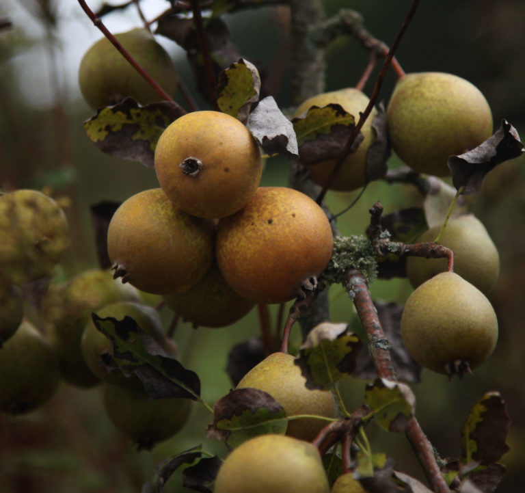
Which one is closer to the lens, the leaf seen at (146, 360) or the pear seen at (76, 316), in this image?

The leaf sits closer.

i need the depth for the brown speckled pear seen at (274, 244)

Maybe 37.7 cm.

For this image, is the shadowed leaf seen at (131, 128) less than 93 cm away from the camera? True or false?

True

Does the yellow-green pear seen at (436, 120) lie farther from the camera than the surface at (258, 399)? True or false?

True

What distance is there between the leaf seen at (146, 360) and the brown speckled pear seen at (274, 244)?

About 8.1 cm, straight-line.

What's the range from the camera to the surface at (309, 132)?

I'd say 41.6 cm.

